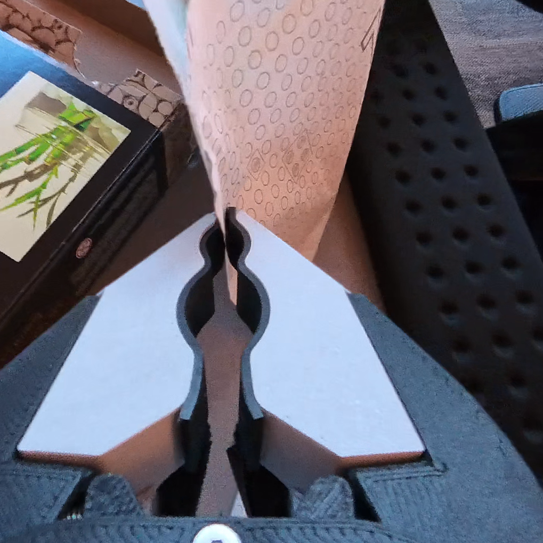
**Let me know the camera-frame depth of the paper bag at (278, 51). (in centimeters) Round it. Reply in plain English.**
The paper bag at (278, 51) sits about 13 cm away.

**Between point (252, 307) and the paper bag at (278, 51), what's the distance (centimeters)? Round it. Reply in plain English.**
8 cm

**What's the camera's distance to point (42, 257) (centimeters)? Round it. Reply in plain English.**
Approximately 18 cm.

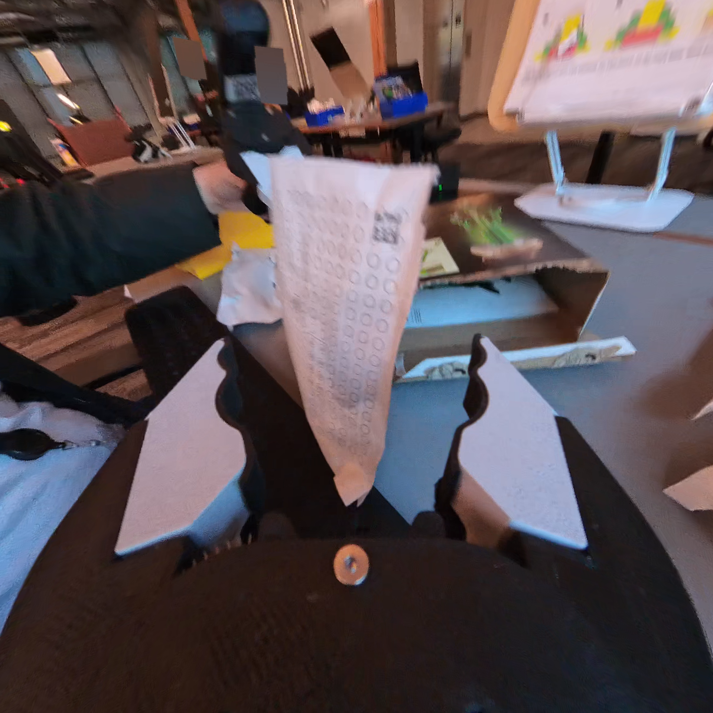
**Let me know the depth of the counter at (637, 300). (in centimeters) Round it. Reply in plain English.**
The counter at (637, 300) sits about 31 cm away.

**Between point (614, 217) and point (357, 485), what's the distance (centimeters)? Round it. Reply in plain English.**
55 cm

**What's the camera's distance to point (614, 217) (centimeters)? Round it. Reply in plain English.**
Approximately 45 cm.

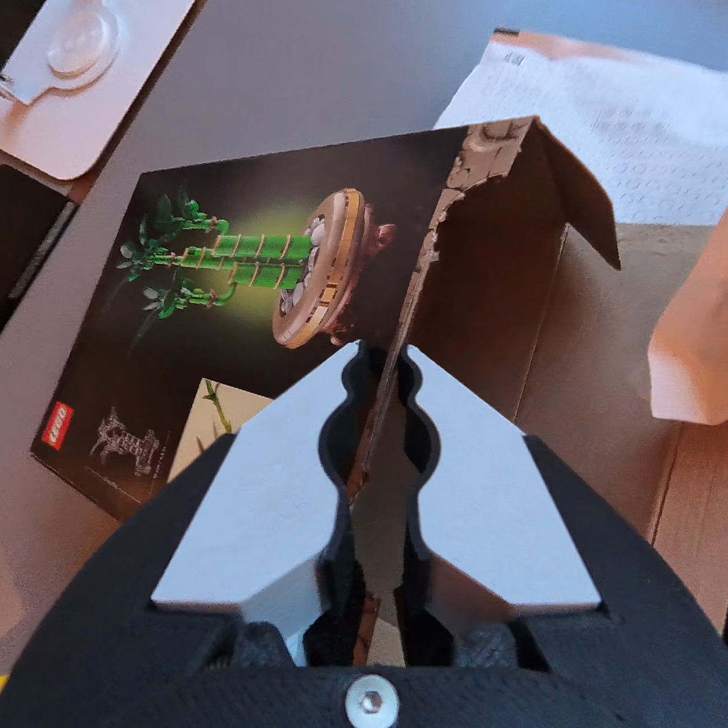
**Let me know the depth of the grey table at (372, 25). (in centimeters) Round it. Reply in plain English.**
The grey table at (372, 25) sits about 36 cm away.

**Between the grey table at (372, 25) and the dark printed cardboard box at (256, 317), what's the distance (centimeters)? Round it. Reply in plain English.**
30 cm

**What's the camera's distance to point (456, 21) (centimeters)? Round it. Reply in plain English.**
Approximately 34 cm.

